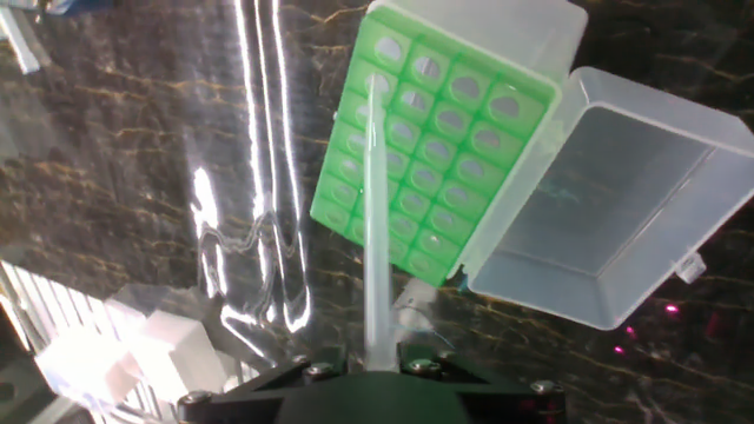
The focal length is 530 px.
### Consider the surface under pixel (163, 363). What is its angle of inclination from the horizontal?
Around 5 degrees.

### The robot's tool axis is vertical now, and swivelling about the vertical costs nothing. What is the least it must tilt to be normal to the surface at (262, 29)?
Around 0 degrees.

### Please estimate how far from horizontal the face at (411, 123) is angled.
Around 2 degrees.

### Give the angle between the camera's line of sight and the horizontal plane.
Around 47 degrees.

